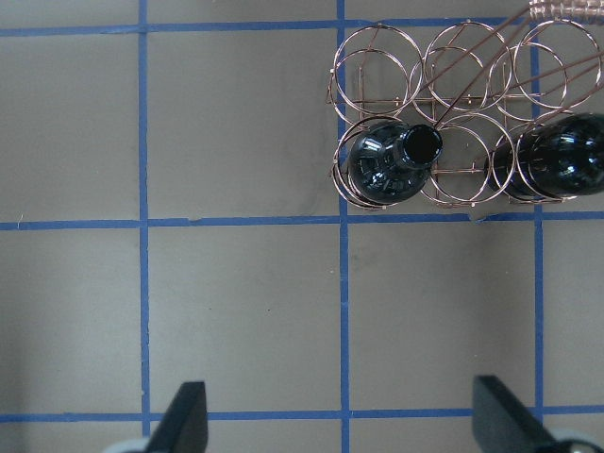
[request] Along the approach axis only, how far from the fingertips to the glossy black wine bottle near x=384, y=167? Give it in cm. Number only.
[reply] 19.8
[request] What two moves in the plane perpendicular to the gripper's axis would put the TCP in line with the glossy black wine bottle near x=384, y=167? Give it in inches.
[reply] right 2.0; up 3.5
